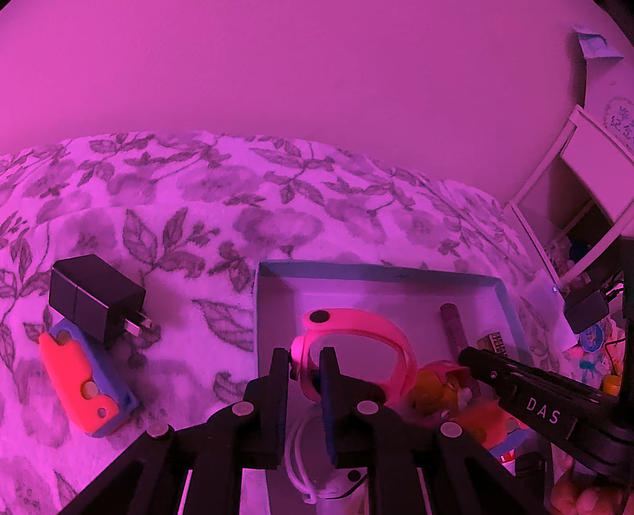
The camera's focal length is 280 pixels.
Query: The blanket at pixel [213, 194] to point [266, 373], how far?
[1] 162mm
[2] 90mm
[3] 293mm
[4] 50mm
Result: 1
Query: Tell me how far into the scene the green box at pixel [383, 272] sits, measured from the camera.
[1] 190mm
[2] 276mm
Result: 1
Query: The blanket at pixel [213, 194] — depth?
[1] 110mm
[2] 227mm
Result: 2
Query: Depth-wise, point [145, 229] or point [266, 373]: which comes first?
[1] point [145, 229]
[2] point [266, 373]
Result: 2
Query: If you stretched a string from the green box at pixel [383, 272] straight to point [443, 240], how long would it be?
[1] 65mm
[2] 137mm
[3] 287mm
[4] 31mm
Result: 2
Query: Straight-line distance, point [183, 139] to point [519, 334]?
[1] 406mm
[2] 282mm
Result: 1
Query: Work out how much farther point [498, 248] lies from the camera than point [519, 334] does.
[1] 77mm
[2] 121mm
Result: 2
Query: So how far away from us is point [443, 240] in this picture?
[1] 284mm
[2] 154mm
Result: 1
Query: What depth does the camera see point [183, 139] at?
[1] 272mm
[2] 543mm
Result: 1
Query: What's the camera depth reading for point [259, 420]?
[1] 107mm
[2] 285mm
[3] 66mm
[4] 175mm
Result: 3
